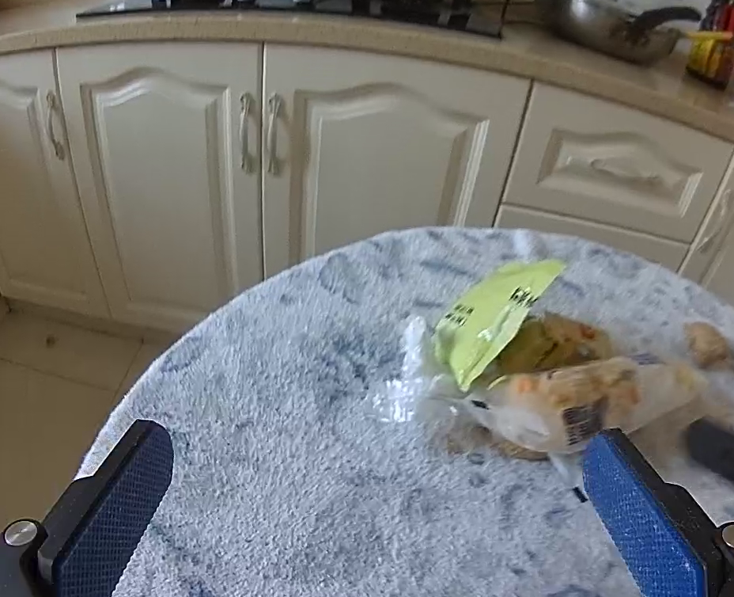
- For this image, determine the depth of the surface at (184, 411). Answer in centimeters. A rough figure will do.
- It's about 24 cm away.
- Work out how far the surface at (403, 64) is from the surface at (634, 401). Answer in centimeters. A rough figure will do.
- roughly 59 cm
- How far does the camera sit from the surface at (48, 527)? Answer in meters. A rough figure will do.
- I'd estimate 0.07 m.
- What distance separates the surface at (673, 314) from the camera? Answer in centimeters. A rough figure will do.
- Looks like 34 cm.
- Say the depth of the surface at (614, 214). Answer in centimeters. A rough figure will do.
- The depth is 78 cm.
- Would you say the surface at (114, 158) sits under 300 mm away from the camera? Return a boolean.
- False
